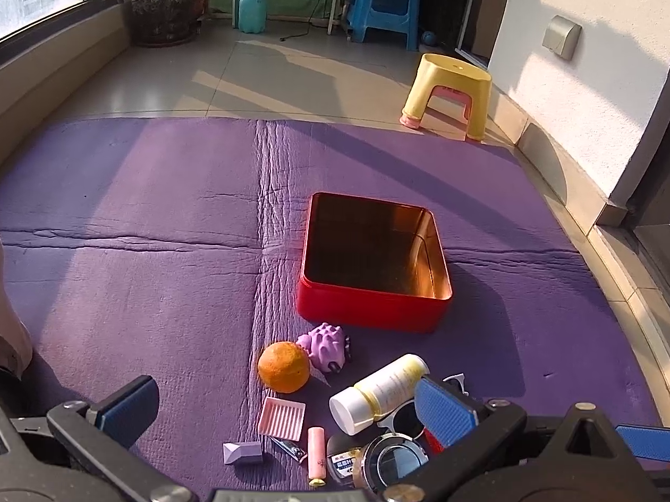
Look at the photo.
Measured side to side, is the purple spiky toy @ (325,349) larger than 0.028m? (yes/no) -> Yes
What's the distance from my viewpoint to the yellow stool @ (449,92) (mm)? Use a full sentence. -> The camera sees the yellow stool @ (449,92) at a depth of 875mm.
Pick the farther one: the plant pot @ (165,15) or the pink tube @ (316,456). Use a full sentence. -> Given the plant pot @ (165,15) and the pink tube @ (316,456), the farther one from the lens is the plant pot.
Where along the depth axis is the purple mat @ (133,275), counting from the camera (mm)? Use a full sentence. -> Along the camera's viewing axis, the purple mat @ (133,275) is 525mm out.
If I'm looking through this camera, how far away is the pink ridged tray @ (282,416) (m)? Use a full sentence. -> The camera is separated from the pink ridged tray @ (282,416) by 0.41m.
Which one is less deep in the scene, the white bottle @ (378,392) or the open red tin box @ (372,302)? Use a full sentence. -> The white bottle @ (378,392) and the open red tin box @ (372,302) differ in depth, and the closer of them is the white bottle.
